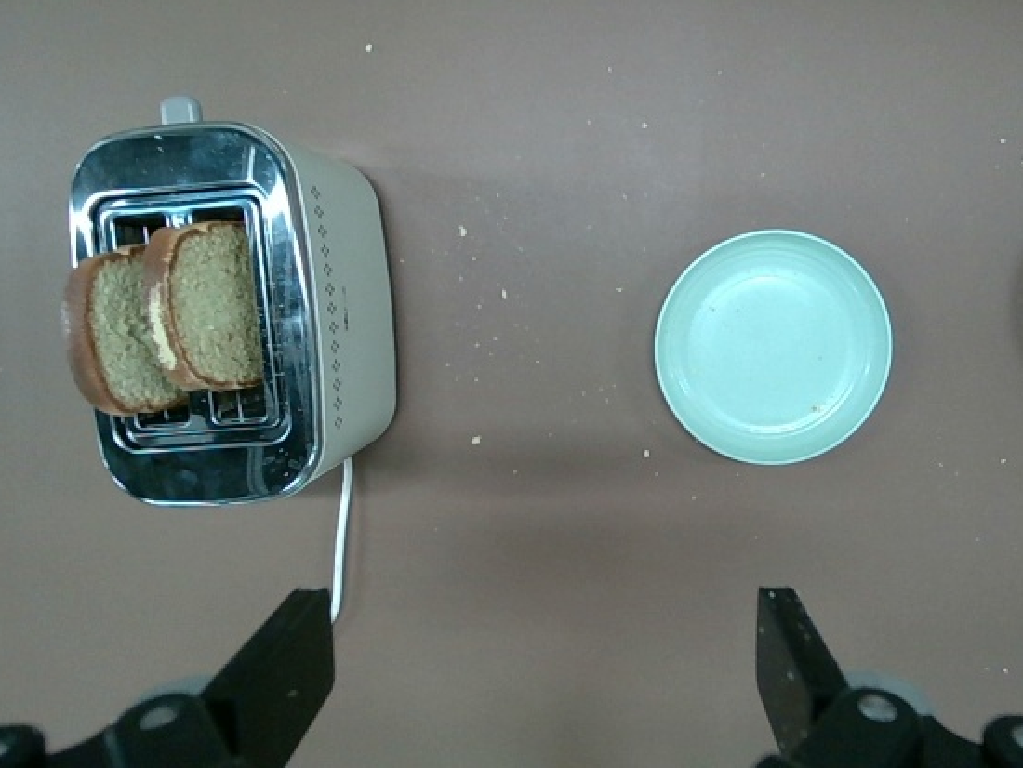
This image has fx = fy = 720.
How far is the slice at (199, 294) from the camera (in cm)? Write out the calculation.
True span ≈ 10.0 cm
Opposite edges: (192, 225), (210, 388)
Span in the image = √((210 - 192)² + (388 - 225)²) = 164 px
Distance = focal length · true span / span in the image = 720 · 10.0 / 164 = 43.9 cm
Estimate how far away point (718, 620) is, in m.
0.649
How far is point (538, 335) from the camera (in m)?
0.637
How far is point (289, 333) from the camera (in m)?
0.462
